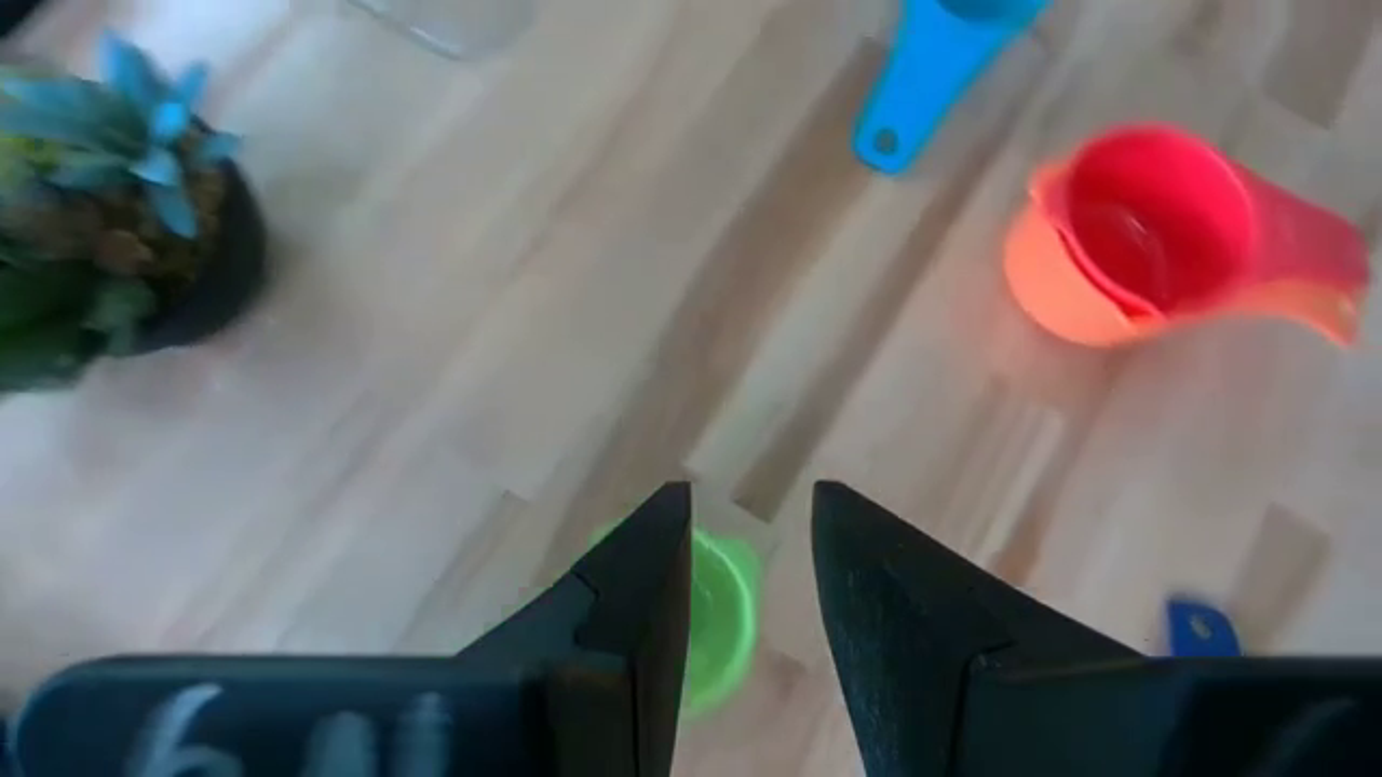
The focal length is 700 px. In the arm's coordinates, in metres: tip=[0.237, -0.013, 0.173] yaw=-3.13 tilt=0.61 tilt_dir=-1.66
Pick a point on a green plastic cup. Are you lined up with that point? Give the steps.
Green plastic cup: at (717, 620)
Going straight down, the gripper lands at: (692, 556)
Offset right in the image ≈ 0.008 m
Offset up in the image ≈ -0.024 m
Image right, in the arm's axes = (cos(yaw), sin(yaw)) = (cos(-3.13), sin(-3.13)) = (-1.000, -0.012)
Image up, in the arm's axes = (-sin(yaw), cos(yaw)) = (0.012, -1.000)
Move = offset right · image right + offset up · image up = 0.008 · (-1.000, -0.012) + (-0.024) · (0.012, -1.000) = (-0.008, 0.024) m
New position = tip + move = (0.237, -0.013) + (-0.008, 0.024) = (0.229, 0.011) m
Length of the move = √((-0.008)² + 0.024²) = 0.025 m
Lined up (within 0.02 m)? 0.025 ≥ 0.02, so no
